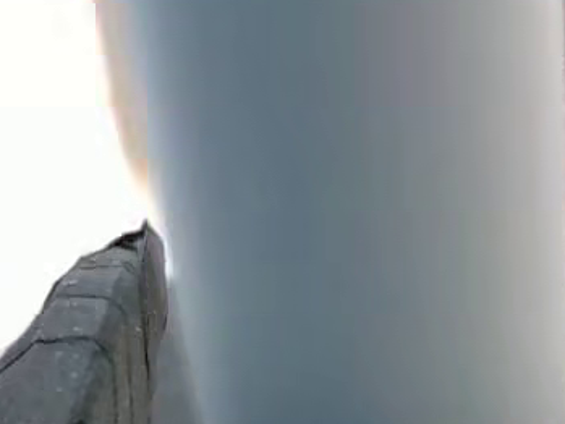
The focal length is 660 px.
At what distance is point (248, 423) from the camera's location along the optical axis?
0.211ft

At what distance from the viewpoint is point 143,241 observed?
87mm

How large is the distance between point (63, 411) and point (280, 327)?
2.3 cm

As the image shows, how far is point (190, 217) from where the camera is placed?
0.06 meters

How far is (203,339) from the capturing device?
0.07 meters

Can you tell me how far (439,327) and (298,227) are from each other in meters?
0.01

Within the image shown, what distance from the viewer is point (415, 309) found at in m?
0.06

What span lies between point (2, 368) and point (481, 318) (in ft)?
0.15

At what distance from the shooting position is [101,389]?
6.7 cm

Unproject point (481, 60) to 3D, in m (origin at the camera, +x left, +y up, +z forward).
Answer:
(-0.018, 0.014, 0.059)

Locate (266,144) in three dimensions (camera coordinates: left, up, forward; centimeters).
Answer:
(0.2, 0.6, 5.8)

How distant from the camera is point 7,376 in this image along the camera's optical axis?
6.5 centimetres

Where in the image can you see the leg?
[347,120]

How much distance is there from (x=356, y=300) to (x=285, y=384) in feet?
0.04

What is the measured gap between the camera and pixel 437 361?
6.0 centimetres
